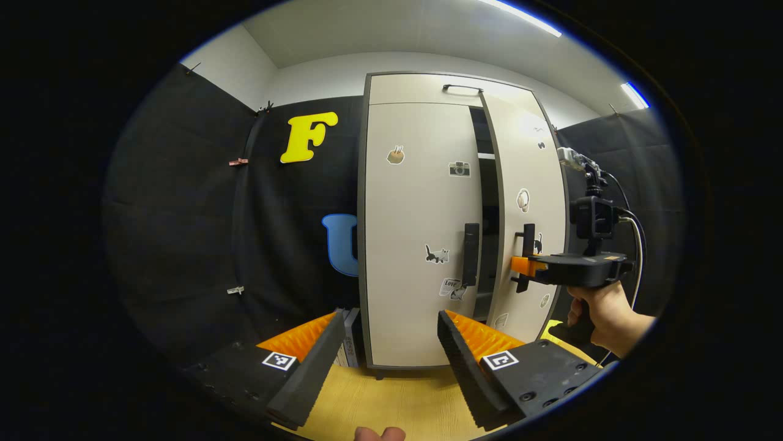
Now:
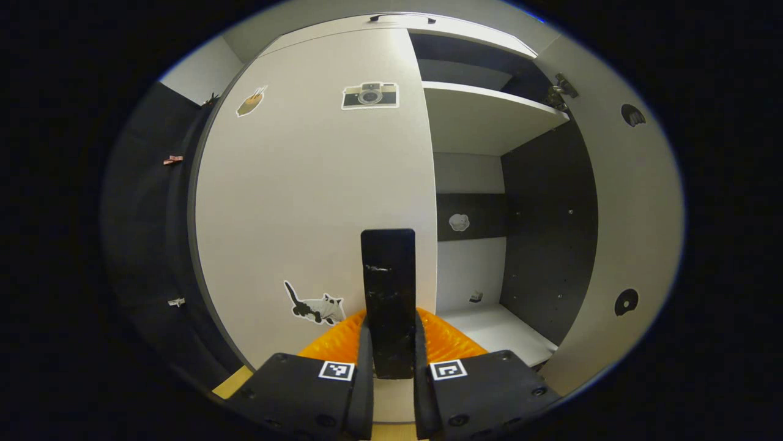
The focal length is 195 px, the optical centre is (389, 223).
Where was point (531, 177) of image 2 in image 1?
hidden
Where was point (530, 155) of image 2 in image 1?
hidden
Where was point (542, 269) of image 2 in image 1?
hidden
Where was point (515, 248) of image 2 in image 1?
hidden
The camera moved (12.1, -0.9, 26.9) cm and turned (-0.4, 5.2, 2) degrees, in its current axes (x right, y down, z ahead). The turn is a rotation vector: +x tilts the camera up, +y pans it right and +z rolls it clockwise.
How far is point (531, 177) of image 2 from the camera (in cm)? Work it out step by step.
Match in image 1: hidden, so can't triangulate
Depth ≈ 32.3 cm
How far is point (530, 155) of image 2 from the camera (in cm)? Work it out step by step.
Match in image 1: hidden, so can't triangulate
Depth ≈ 30.8 cm
